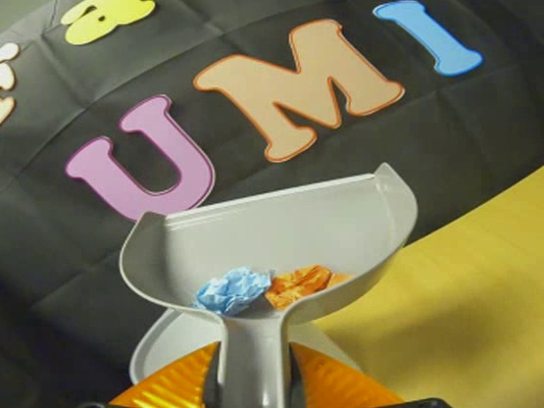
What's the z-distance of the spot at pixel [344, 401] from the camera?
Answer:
roughly 0.079m
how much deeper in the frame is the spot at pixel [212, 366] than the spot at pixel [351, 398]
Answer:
roughly 0.022m
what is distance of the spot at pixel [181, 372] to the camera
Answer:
roughly 0.096m
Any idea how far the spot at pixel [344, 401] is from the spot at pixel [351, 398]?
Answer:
roughly 0.003m
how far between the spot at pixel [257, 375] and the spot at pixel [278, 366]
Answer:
roughly 0.009m
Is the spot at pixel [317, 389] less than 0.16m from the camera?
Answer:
yep
